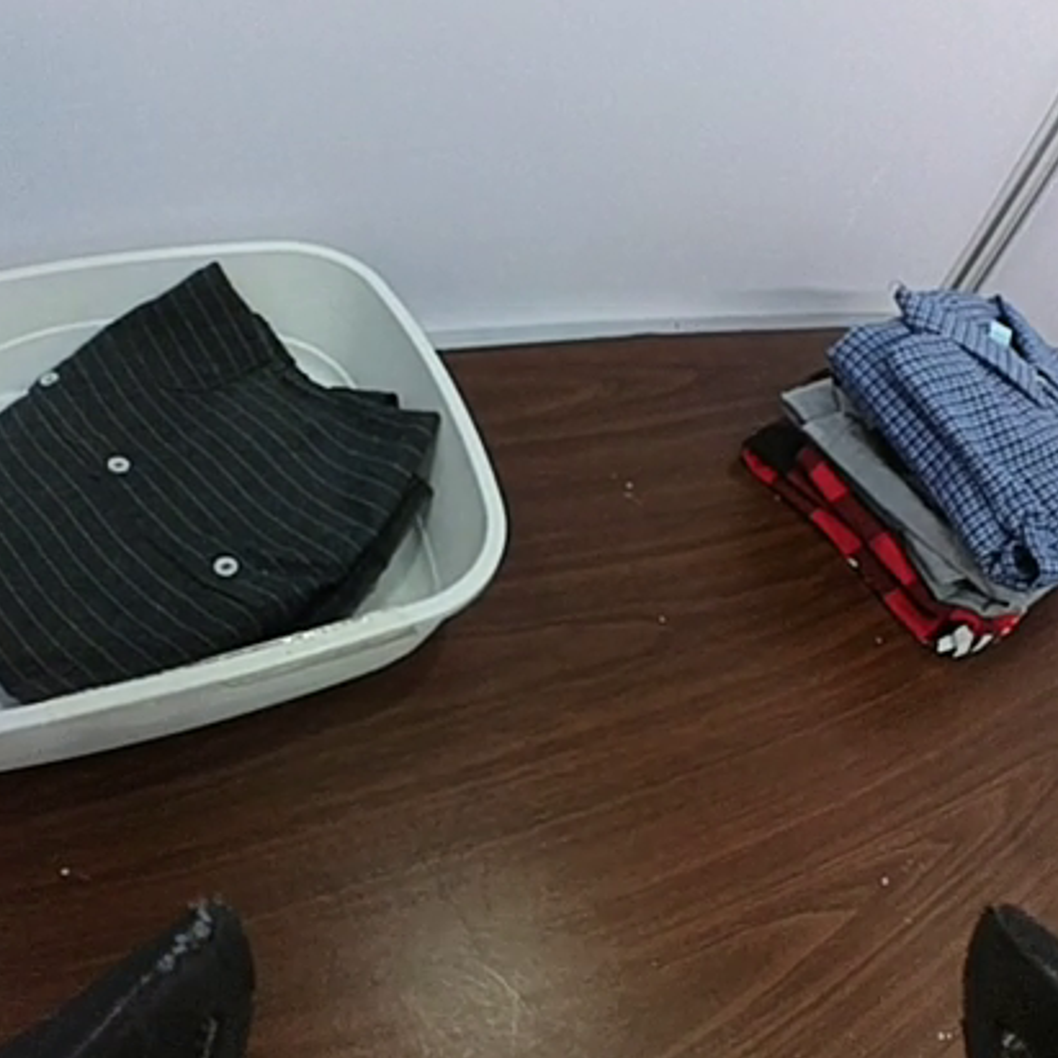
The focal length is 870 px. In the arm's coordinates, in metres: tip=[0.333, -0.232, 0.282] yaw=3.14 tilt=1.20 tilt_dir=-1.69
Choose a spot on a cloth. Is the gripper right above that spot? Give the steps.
Cloth: at (178, 503)
Where the gripper would land: below the image
Error right in the image ≈ -0.152 m
Error up in the image ≈ 0.254 m
Image right, in the arm's axes = (cos(yaw), sin(yaw)) = (cos(3.14), sin(3.14)) = (-1.000, 0.002)
Image up, in the arm's axes = (-sin(yaw), cos(yaw)) = (-0.002, -1.000)
Move = error right × image right + error up × image up = -0.152 × (-1.000, 0.002) + 0.254 × (-0.002, -1.000) = (0.151, -0.254) m
New position = tip + move = (0.333, -0.232) + (0.151, -0.254) = (0.484, -0.486) m
Length of the move = √(0.151² + (-0.254)²) = 0.295 m
Lined up (within 0.02 m)? 0.295 ≥ 0.02, so no
